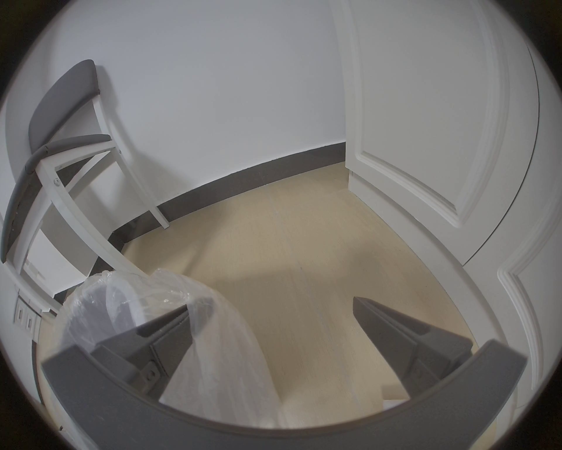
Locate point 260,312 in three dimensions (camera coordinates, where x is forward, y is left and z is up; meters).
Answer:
(0.280, 0.041, -0.175)

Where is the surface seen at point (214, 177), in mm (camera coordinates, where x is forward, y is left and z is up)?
(552, 262, 190)

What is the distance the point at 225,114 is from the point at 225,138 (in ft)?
0.274

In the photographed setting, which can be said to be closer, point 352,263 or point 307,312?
point 307,312

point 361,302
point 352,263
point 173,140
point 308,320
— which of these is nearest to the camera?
point 361,302

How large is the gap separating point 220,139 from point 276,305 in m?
0.539

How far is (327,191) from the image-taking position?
0.518 meters

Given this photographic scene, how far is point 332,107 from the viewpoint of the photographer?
48.9 cm

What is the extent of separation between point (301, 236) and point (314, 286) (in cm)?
14.1

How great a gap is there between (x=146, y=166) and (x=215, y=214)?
335mm

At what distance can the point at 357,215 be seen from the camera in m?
0.409

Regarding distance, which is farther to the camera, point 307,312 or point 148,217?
point 148,217

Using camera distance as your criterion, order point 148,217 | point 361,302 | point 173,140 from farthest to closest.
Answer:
1. point 148,217
2. point 173,140
3. point 361,302

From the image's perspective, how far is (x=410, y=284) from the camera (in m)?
0.244

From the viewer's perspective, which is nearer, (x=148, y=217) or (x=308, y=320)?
(x=308, y=320)

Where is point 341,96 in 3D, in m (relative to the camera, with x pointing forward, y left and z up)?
(0.463, -0.240, 0.513)

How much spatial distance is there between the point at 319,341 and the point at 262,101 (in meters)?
0.667

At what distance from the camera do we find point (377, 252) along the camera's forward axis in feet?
1.037

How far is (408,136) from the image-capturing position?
0.197 metres

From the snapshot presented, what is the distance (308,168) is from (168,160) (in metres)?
0.565

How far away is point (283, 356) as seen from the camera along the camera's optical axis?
0.214 metres

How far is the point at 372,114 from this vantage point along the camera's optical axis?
251 millimetres

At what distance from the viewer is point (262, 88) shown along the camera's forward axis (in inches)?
15.53
